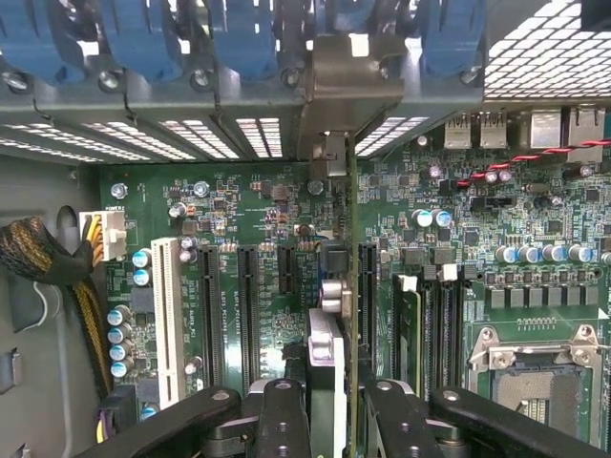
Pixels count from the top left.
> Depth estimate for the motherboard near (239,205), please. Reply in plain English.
It's roughly 19.5cm from the lens.
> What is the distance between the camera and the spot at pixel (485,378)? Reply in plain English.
The camera is 20.6cm from the spot at pixel (485,378).
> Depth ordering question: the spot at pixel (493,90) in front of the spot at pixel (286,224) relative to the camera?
yes
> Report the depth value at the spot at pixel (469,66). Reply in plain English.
Estimated at 8.0cm.
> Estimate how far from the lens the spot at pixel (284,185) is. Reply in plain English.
About 19.5cm.
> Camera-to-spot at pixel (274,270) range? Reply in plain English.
Approximately 19.8cm.
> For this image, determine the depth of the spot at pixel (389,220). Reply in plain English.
Approximately 19.8cm.
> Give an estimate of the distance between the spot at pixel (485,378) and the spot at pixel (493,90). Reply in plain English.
It's about 15.1cm.
